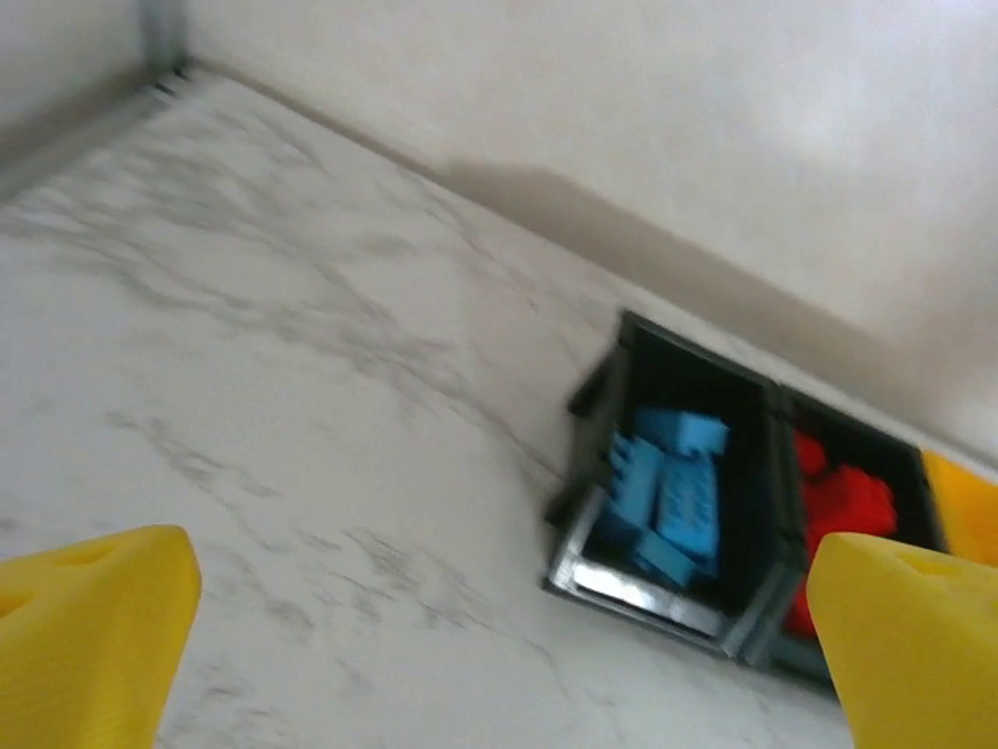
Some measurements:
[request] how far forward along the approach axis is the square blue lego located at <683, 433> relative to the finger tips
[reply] 250 mm ahead.
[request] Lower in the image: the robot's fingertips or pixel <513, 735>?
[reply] In the image, pixel <513, 735> appears lower than the robot's fingertips.
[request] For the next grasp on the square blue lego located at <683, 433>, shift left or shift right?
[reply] My answer: right.
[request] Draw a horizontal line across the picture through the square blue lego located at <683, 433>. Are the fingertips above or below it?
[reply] The fingertips appear below the square blue lego located at <683, 433> in the picture.
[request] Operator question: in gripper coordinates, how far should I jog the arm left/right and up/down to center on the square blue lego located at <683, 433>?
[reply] Move the gripper 113 mm right and 151 mm down.
